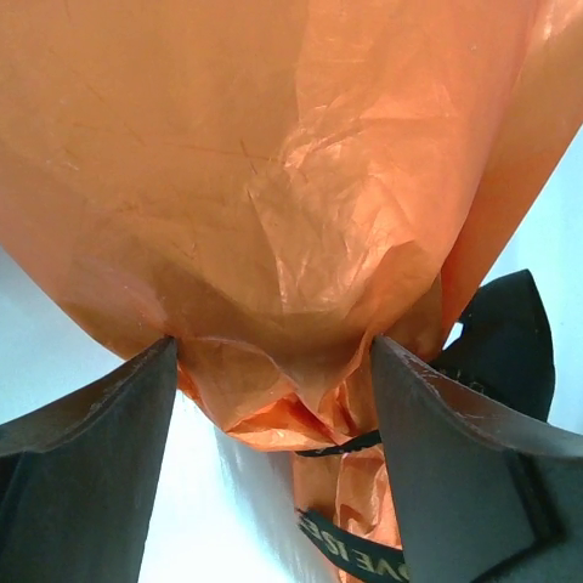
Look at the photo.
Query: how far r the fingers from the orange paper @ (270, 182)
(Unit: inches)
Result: 2.3 inches
